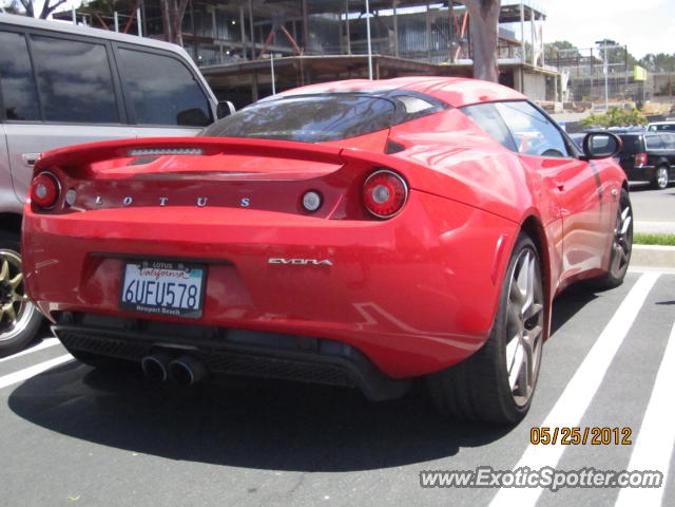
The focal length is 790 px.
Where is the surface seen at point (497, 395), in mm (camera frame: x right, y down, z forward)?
(633, 562, 3148)

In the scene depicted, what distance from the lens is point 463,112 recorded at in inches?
151

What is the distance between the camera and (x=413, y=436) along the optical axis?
3.33 m

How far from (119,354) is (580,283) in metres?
3.95

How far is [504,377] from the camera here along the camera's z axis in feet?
10.3

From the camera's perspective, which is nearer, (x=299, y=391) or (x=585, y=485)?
(x=585, y=485)

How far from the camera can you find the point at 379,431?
3396 mm

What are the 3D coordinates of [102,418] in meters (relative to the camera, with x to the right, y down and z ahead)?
(-1.06, 0.74, 3.57)

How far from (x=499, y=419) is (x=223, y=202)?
1425 mm

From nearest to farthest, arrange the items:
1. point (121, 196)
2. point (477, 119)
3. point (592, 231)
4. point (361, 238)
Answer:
point (361, 238)
point (121, 196)
point (477, 119)
point (592, 231)

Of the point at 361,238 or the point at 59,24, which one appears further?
the point at 59,24

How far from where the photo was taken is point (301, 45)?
4950cm

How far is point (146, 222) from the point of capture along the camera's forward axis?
3.06 m

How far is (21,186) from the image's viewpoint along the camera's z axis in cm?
473

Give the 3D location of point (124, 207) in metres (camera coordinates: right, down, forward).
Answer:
(-0.86, -0.18, 3.20)

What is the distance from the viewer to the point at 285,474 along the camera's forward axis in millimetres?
2967

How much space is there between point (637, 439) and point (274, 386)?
171 centimetres

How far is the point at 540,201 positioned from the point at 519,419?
1013mm

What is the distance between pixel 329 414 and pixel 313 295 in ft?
3.25

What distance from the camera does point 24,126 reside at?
190 inches

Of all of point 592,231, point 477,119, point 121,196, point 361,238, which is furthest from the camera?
point 592,231

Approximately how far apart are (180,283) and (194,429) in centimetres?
76

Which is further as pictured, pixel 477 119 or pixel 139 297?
pixel 477 119
